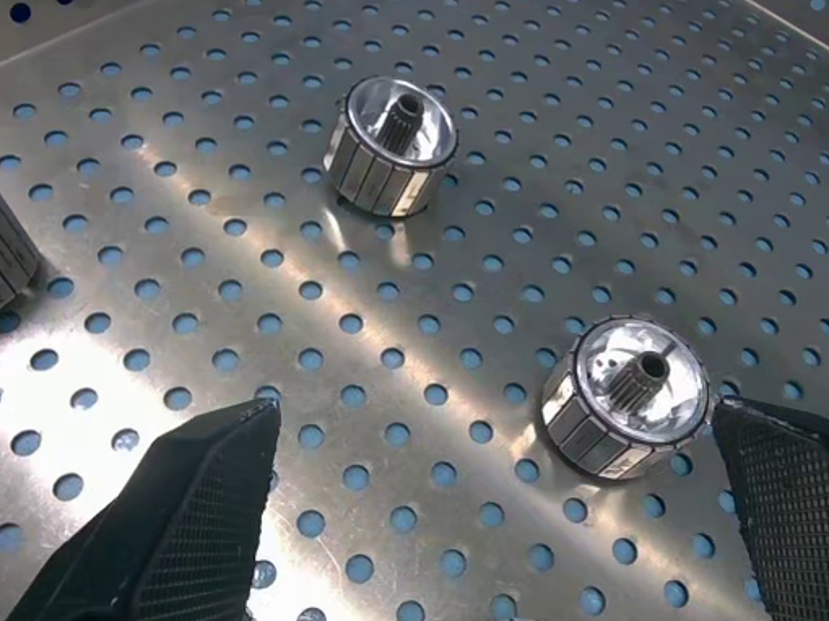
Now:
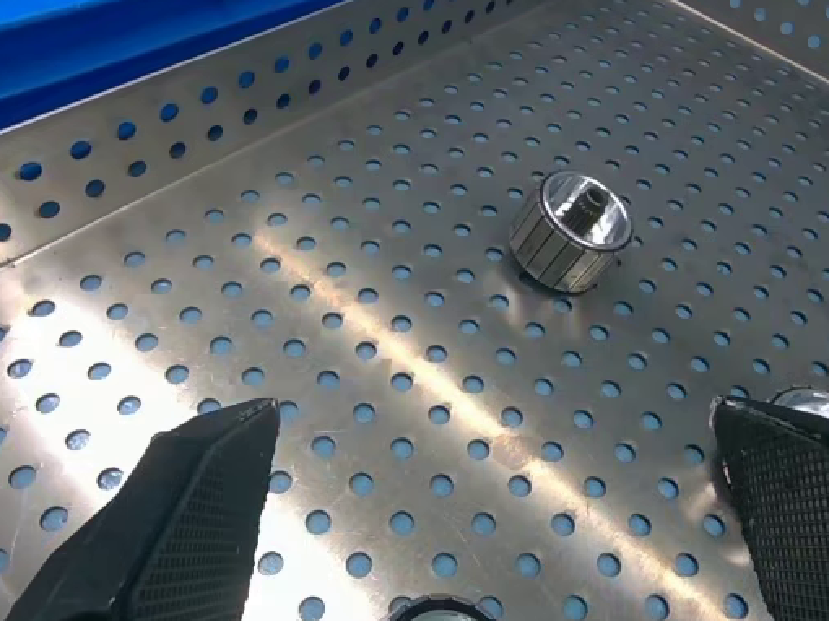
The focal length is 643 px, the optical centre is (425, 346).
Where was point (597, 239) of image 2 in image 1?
[423, 155]
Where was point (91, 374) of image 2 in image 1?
out of view
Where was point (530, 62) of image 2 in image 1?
out of view
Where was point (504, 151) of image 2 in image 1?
[338, 57]
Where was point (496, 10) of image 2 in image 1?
out of view
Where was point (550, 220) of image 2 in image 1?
[355, 133]
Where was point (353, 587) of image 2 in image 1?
hidden
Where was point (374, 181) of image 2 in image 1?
[177, 92]
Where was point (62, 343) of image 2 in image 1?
out of view
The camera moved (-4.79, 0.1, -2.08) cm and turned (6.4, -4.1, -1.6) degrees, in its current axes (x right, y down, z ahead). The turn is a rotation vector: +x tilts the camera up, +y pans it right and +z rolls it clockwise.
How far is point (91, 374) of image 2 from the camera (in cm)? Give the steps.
In image 1: out of view, so can't triangulate
Depth: about 19.2 cm
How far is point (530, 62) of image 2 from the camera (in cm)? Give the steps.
In image 1: out of view, so can't triangulate
Depth: about 32.5 cm
